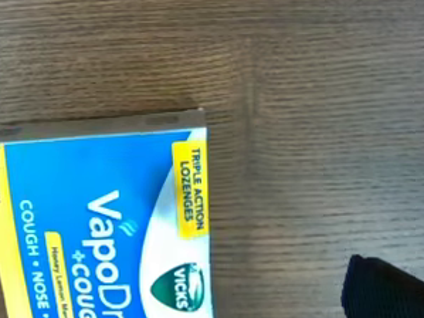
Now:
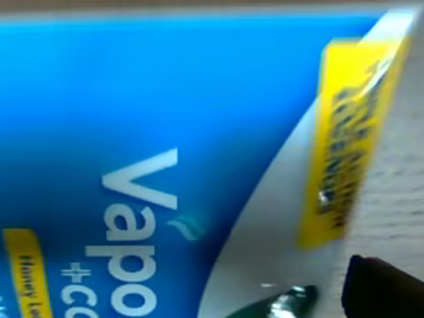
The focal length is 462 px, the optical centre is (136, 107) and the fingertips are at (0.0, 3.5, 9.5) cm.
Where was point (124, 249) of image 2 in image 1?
[99, 242]
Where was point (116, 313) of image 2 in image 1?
[99, 281]
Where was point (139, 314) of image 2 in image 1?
[111, 281]
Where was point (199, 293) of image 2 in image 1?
[138, 267]
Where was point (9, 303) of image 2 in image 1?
[46, 276]
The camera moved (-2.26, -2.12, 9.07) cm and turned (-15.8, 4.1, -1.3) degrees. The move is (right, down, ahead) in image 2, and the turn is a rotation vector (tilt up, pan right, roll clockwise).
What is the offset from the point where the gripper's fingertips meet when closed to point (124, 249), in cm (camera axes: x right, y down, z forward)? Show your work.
Same point in image 1: (99, 242)
Lens distortion: small
Without the rotation = (99, 242) rotated by (15.8, -4.1, 1.3) degrees = (66, 110)
Disparity in y = 110 - 249 = -139 px
Pixels from centre = 110 - 107 = 3 px
Depth = (focal length · move down - pixels from centre · move ahead) / disparity = (462 · (-2.12) - 3 · 9.07) / (-139) = (-979.44 - 27.21) / (-139) = -1006.65 / (-139) = 7.2 cm
Right of the camera = (x - centre x) · depth / focal length = (124 - 136) · 7.2 / 462 = -0.2 cm
Down from the camera = (y - centre y) · depth / focal length = (249 - 107) · 7.2 / 462 = 2.2 cm
Offset = (right, down, depth) - fingertips = (-0.2, 2.2, 7.2) - (0.0, 3.5, 9.5) = (-0.2, -1.3, -2.3) cm
Would closing now pinch that exact spot? no
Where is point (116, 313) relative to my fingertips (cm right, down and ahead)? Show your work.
Same point in image 1: (99, 281)
Lens distortion: small
Without the rotation = (99, 281) rotated by (15.8, -4.1, 1.3) degrees = (66, 146)
Disparity in y = 146 - 313 = -167 px
Pixels from centre = 146 - 107 = 39 px
Depth = (focal length · move down - pixels from centre · move ahead) / disparity = (462 · (-2.12) - 39 · 9.07) / (-167) = (-979.44 - 353.73) / (-167) = -1333.17 / (-167) = 8.0 cm
Right of the camera = (x - centre x) · depth / focal length = (116 - 136) · 8.0 / 462 = -0.3 cm
Down from the camera = (y - centre y) · depth / focal length = (313 - 107) · 8.0 / 462 = 3.6 cm
Offset = (right, down, depth) - fingertips = (-0.3, 3.6, 8.0) - (0.0, 3.5, 9.5) = (-0.3, 0.1, -1.5) cm
Would closing now pinch that exact spot? yes
